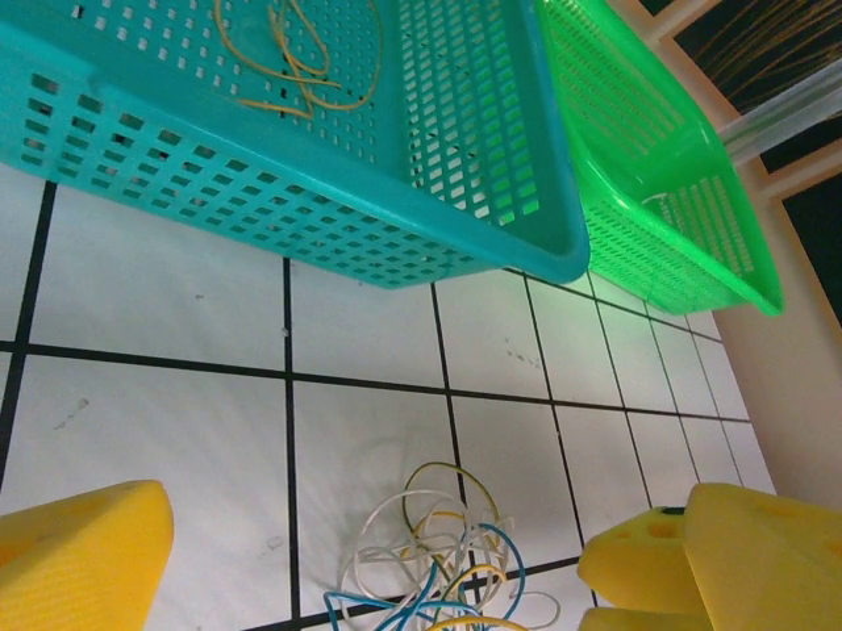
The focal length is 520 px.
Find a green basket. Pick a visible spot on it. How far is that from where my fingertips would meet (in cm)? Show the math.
Where the fingertips would meet: pixel (426, 507), depth ≈ 9.4 cm
Green basket: pixel (676, 237), depth ≈ 36.2 cm
Ahead = object depth - fingertip depth = 36.2 - 9.4 = 26.8 cm
Right of the fingertips ≈ 18.0 cm
Down from the fingertips ≈ -9.1 cm
Straight-line distance = √(ahead² + right² + down²) = √(26.8² + 18.0² + (-9.1)²) = 33.5 cm
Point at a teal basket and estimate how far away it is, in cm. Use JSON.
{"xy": [440, 180], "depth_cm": 30.6}
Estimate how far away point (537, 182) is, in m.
0.26
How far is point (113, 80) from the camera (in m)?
0.12
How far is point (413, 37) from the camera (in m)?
0.37
